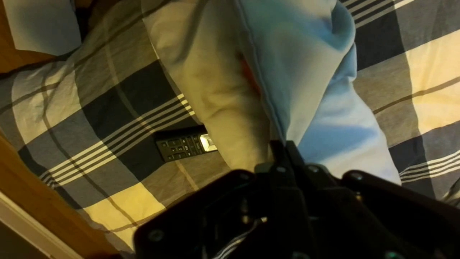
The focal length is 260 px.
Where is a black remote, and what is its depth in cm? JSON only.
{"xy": [181, 146], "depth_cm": 42.3}
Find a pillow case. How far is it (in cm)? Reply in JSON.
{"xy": [316, 71], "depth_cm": 17.8}
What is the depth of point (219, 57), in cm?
36.5
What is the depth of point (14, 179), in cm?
121.9
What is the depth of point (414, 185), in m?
0.476
